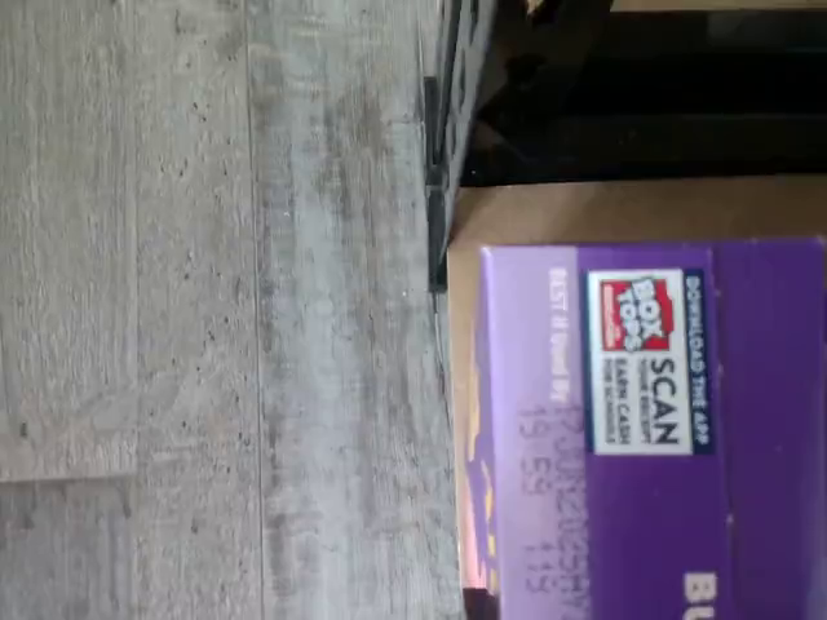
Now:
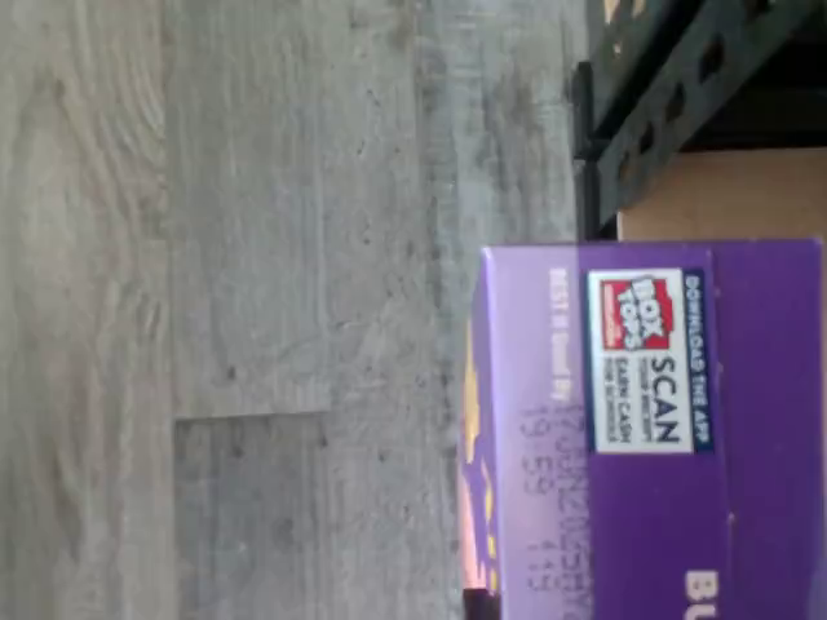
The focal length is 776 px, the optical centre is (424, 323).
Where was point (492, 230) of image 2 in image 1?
[334, 264]
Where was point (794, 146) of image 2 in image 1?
[645, 175]
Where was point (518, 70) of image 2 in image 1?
[366, 83]
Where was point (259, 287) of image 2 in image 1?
[58, 329]
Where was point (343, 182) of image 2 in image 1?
[161, 208]
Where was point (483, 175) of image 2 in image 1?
[324, 201]
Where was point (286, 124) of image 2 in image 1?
[97, 142]
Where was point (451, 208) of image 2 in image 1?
[286, 239]
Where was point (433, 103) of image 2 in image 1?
[268, 119]
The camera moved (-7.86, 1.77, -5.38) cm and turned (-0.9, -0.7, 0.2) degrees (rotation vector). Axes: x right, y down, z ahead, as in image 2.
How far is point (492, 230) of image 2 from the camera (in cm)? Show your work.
Match in image 1: (334, 264)
Lens distortion: small
With the camera's turn undone = (334, 264) rotated by (0.9, 0.7, -0.2) degrees = (343, 252)
Shift in x = 343 − 492 = -149 px
Pixels from centre = 343 − 424 = -81 px
Depth = (focal length × move right − pixels from centre × move ahead) / shift = (776 × (-7.86) − (-81) × (-5.38)) / (-149) = (-6099.36 − 435.78) / (-149) = -6535.14 / (-149) = 43.9 cm
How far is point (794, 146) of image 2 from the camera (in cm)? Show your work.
Match in image 1: (645, 175)
Lens distortion: small
With the camera's turn undone = (645, 175) rotated by (0.9, 0.7, -0.2) degrees = (655, 161)
Shift in x = 655 − 794 = -139 px
Pixels from centre = 655 − 424 = 231 px
Depth = (focal length × move right − pixels from centre × move ahead) / shift = (776 × (-7.86) − 231 × (-5.38)) / (-139) = (-6099.36 − (-1242.78)) / (-139) = -4856.58 / (-139) = 34.9 cm
